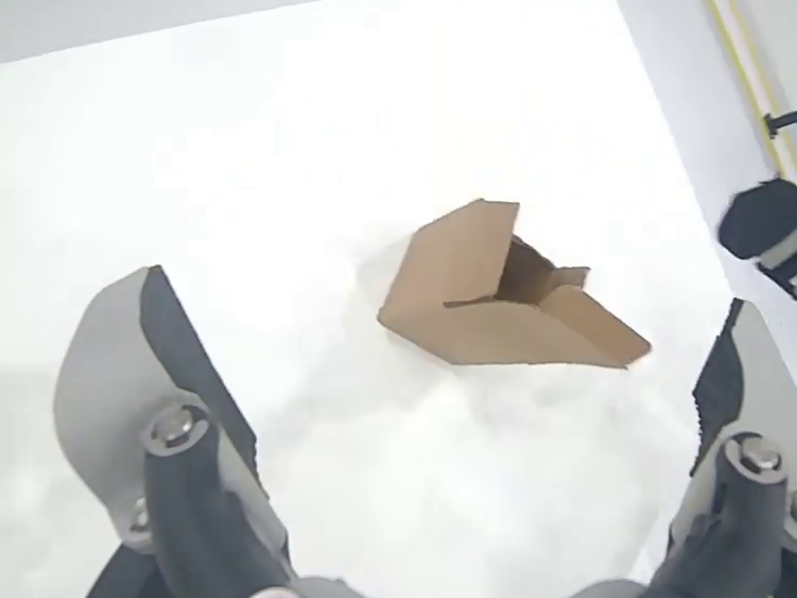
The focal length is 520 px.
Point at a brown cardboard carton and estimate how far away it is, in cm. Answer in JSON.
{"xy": [471, 296], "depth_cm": 31.0}
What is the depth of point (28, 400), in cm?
23.2
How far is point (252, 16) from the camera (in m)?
0.344
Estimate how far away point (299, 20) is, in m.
0.369
